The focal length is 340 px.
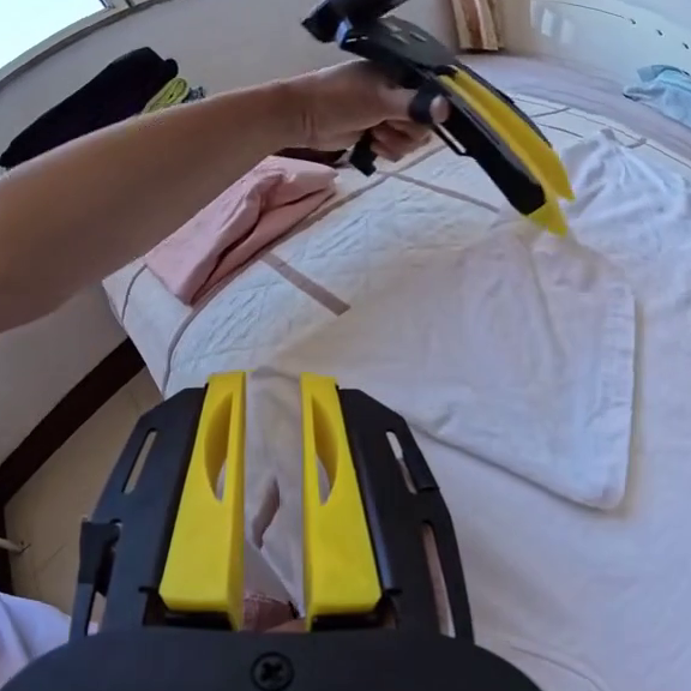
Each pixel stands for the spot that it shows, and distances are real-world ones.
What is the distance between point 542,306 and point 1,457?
177.5 centimetres

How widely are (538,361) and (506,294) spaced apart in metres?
0.062

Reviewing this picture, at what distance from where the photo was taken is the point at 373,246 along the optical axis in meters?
0.314

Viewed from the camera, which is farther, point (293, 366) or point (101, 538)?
point (293, 366)

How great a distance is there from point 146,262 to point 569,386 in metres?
0.474

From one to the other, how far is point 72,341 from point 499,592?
53.46 inches

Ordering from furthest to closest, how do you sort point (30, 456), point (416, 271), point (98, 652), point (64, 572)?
point (30, 456)
point (64, 572)
point (416, 271)
point (98, 652)

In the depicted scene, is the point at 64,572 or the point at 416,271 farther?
the point at 64,572

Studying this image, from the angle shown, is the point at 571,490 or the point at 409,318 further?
the point at 409,318

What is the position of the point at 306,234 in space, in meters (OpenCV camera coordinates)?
(-0.037, -0.117, 0.348)

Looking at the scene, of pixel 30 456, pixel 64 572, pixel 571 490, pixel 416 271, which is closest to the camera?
pixel 571 490

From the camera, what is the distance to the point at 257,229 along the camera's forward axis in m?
0.341

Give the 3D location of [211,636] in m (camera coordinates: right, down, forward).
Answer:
(-0.020, 0.046, 0.037)

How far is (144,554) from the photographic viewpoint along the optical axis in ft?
0.168

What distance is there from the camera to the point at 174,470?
0.071 meters

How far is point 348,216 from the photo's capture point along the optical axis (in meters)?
0.359

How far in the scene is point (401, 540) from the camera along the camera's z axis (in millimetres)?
66

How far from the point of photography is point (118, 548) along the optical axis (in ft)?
0.167

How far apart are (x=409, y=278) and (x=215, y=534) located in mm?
249

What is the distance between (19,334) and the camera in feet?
2.647

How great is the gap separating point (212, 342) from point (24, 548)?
1515mm

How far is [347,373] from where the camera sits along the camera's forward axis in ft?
0.762

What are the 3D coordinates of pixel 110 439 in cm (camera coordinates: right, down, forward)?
(-88.3, 32.5, 102.9)
